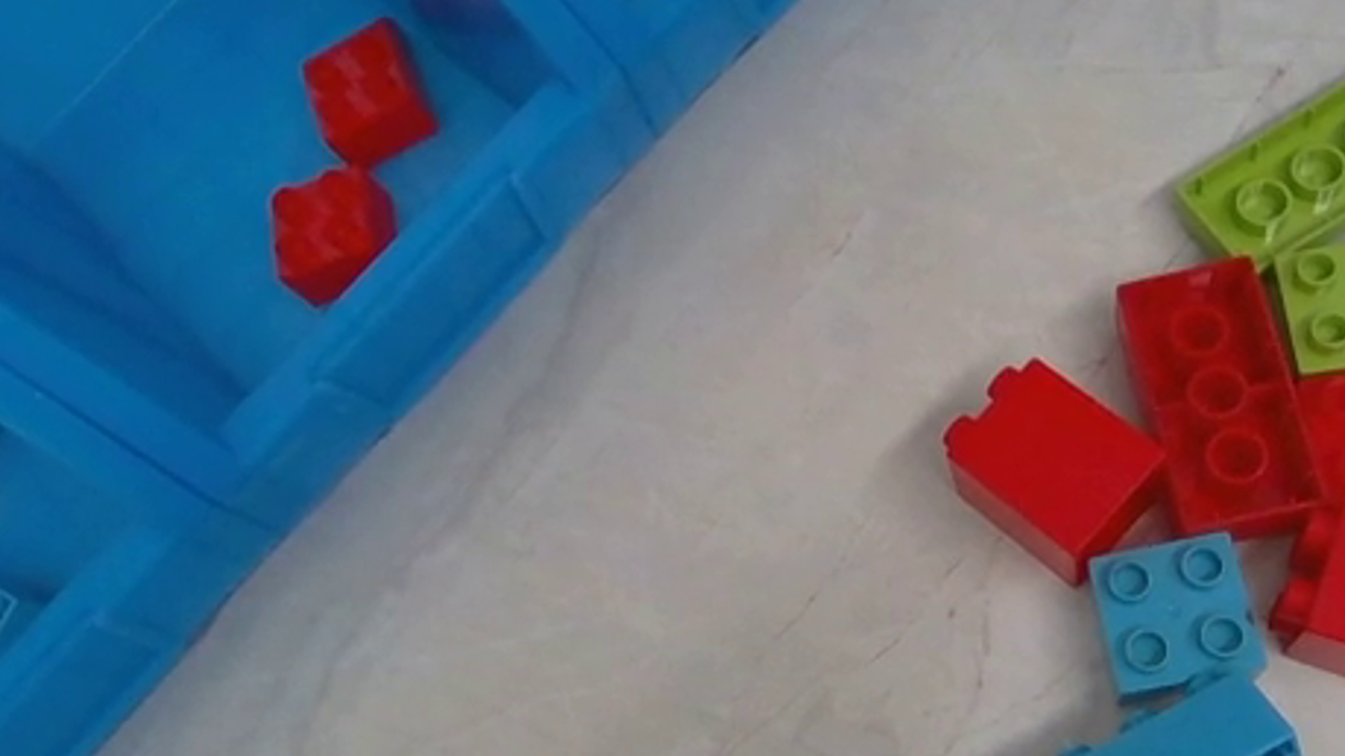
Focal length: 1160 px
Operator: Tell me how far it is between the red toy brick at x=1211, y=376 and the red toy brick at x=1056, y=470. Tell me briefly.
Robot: I'd say 1.8in.
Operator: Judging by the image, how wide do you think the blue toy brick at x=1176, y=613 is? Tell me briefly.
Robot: Probably around 1.2in.
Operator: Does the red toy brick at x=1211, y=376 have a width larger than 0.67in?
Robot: Yes
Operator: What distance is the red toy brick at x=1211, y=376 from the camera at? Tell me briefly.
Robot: 10.5in or so.
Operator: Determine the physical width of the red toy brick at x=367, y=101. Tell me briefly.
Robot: Best guess: 1.4in.
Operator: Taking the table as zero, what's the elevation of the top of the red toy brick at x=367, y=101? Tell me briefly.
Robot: It reaches 0.8in.
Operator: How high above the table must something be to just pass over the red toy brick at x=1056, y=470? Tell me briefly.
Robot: It reaches 1.2in.
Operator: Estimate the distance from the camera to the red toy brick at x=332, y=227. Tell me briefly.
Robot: It's about 13.7in away.
